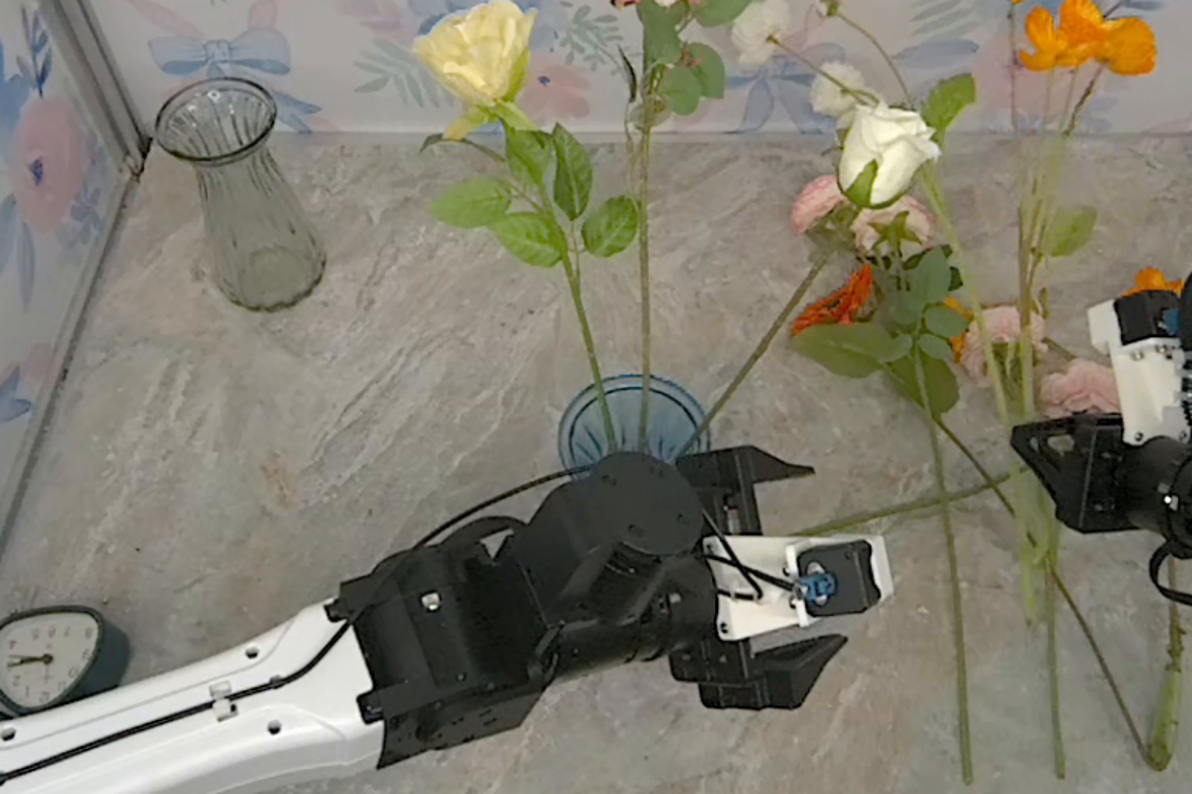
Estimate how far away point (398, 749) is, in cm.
47.5
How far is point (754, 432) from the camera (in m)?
1.018
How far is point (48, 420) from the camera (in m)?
1.073
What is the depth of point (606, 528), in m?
0.503
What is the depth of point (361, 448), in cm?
100.1
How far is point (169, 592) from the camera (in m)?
0.920
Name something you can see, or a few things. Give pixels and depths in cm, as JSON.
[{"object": "clear glass vase", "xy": [226, 127], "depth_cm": 100.0}]
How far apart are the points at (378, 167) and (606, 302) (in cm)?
29.9
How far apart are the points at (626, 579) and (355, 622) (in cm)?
12.1
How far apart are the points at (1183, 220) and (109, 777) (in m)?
1.088
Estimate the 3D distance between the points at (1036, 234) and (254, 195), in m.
0.640
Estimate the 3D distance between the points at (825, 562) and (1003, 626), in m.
0.433
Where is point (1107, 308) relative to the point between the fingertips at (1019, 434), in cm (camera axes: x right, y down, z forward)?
2.9, -8.9, -7.5
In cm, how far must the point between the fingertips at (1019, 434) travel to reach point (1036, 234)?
14.8
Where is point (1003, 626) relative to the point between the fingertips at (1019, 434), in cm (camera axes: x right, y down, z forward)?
2.6, 16.6, 10.9
